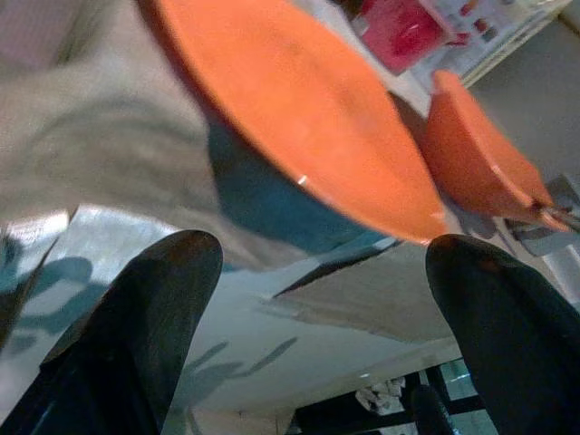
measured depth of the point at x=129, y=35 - 15.5 cm
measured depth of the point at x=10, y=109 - 13.6 cm
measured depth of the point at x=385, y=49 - 47.3 cm
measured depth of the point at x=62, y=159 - 14.6 cm
